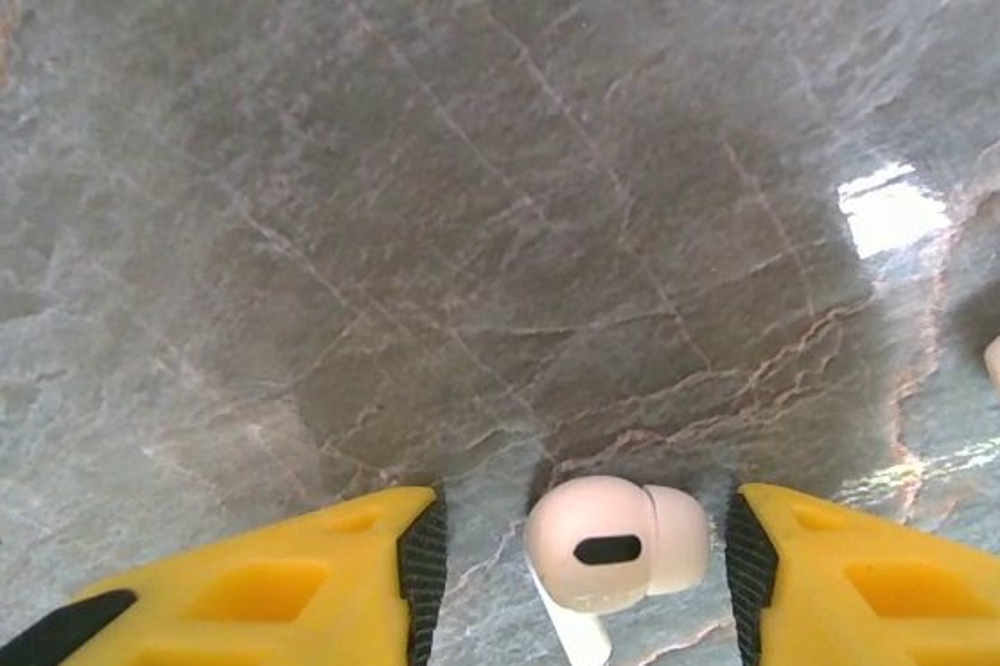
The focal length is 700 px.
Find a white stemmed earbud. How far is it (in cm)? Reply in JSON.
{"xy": [604, 548], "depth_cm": 7.9}
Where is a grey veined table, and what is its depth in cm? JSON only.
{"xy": [447, 148], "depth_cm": 7.2}
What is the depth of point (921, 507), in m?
0.091
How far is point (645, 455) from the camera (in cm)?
8.8
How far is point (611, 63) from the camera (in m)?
0.068
